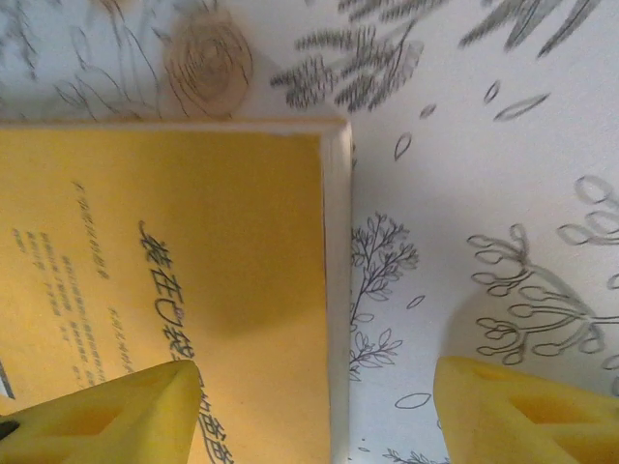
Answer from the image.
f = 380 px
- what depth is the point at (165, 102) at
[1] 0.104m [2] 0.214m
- [1] 0.104m
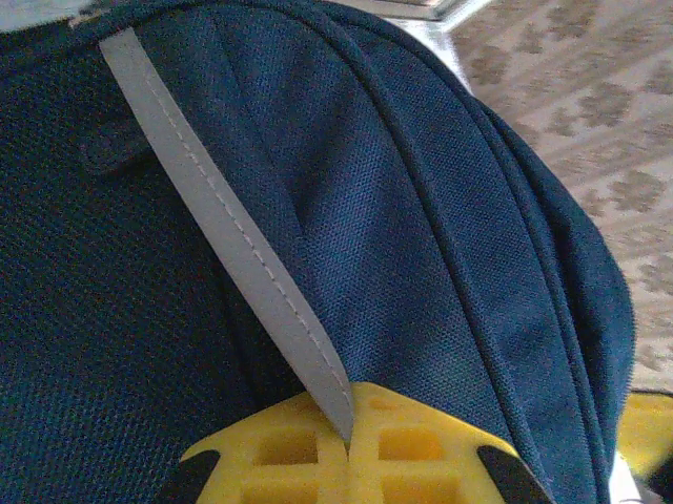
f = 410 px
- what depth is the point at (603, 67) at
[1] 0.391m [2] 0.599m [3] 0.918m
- [2] 0.599m
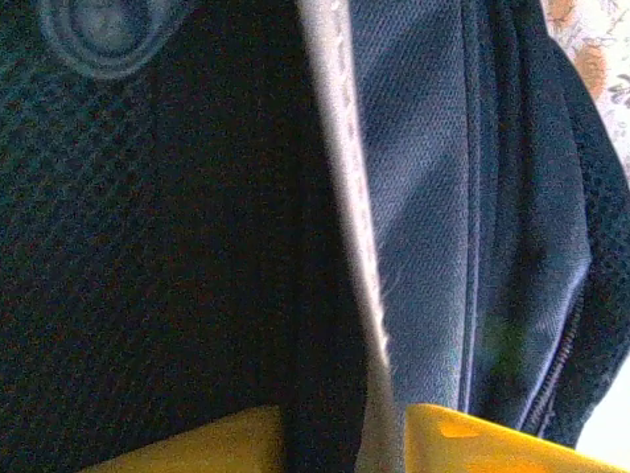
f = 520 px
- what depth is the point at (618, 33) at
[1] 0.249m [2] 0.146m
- [1] 0.249m
